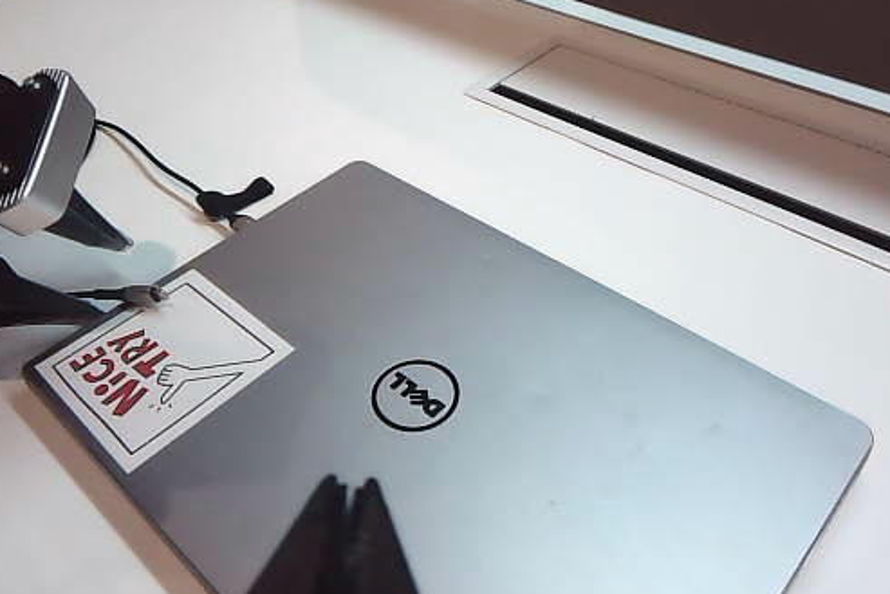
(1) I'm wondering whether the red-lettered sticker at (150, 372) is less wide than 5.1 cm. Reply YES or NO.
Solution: NO
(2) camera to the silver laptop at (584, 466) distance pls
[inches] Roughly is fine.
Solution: ~13 in
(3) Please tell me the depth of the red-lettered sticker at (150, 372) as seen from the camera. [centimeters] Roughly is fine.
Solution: ~39 cm
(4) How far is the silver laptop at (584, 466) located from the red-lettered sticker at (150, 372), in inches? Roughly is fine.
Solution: ~8 in
